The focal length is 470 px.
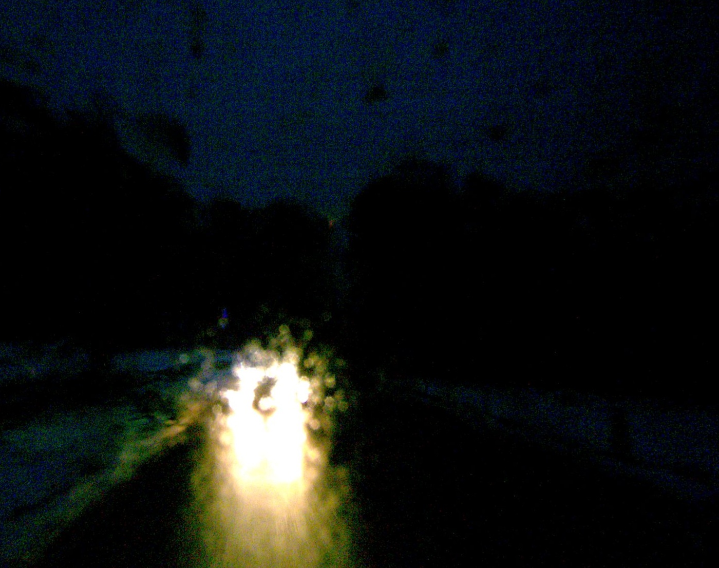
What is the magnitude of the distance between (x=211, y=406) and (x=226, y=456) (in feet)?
24.5

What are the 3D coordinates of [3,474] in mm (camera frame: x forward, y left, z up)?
(4883, 4576, -2398)

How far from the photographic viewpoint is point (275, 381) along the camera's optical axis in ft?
53.0

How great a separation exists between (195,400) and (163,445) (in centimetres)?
681

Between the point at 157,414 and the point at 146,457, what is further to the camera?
the point at 157,414

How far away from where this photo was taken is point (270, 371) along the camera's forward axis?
17.7 meters

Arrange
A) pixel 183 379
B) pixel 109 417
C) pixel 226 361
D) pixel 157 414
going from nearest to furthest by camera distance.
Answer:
pixel 109 417 → pixel 157 414 → pixel 183 379 → pixel 226 361

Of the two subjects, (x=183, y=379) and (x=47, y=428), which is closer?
(x=47, y=428)

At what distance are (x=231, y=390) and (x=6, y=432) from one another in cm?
1380

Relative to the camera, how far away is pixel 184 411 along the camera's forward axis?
11.9 metres

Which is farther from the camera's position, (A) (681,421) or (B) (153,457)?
(A) (681,421)

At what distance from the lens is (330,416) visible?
12452mm

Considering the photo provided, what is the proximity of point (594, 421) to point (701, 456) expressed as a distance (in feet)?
24.4

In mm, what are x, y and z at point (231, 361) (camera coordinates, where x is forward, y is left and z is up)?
(31451, 8986, -5283)

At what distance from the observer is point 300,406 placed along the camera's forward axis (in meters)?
14.6

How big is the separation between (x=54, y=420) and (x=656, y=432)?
2160 cm

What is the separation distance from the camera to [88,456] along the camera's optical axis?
618 centimetres

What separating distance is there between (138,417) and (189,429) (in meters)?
1.30

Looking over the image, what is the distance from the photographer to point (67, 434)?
719cm

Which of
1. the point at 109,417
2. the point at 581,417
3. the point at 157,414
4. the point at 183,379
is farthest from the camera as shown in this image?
the point at 581,417

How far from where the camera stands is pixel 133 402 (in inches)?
444

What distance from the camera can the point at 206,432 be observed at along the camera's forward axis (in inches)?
387

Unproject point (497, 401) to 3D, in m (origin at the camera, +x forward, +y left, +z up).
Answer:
(29.30, -7.62, -6.91)
